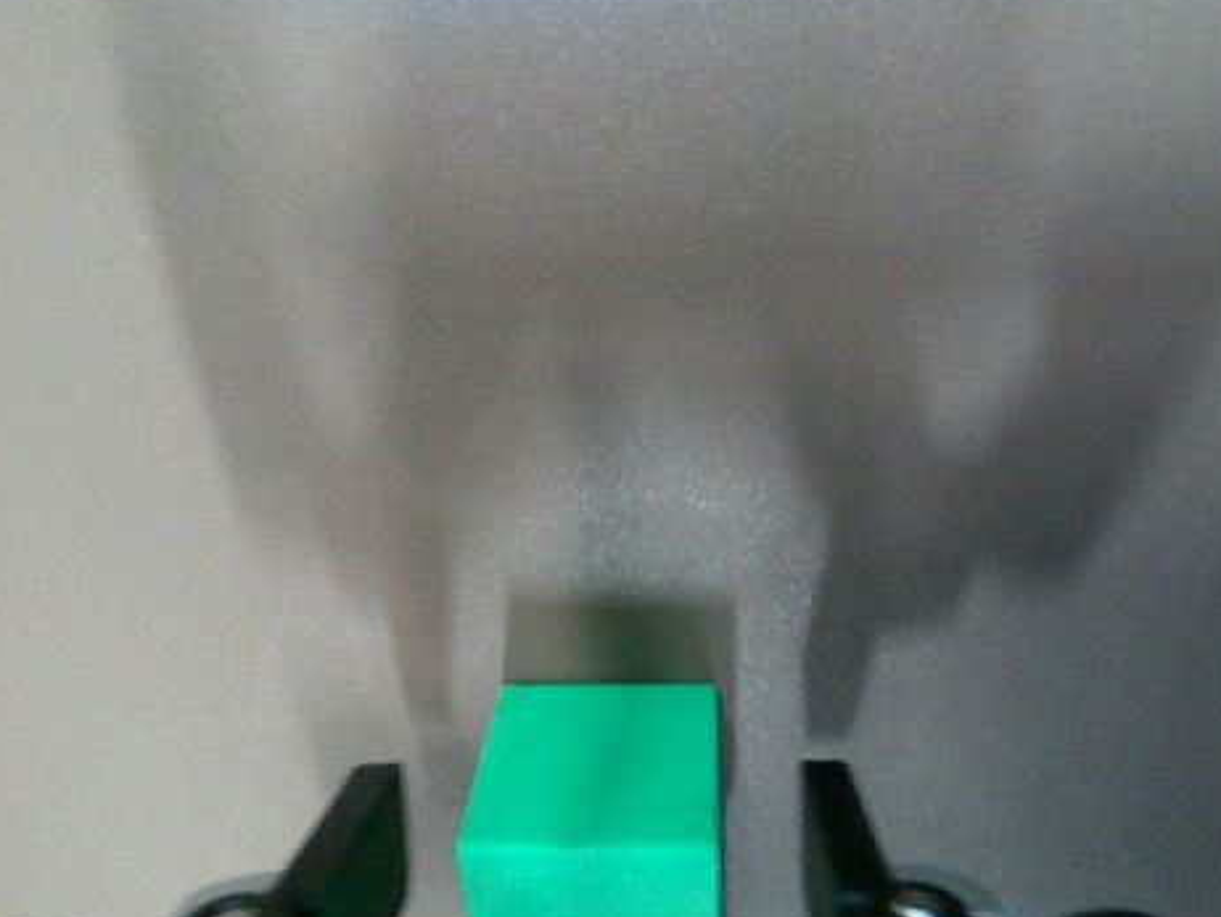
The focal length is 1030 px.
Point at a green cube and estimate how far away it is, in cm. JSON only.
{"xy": [590, 841], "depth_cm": 13.0}
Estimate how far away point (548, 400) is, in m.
0.149
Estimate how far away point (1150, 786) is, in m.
0.169
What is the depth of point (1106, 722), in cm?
16.5
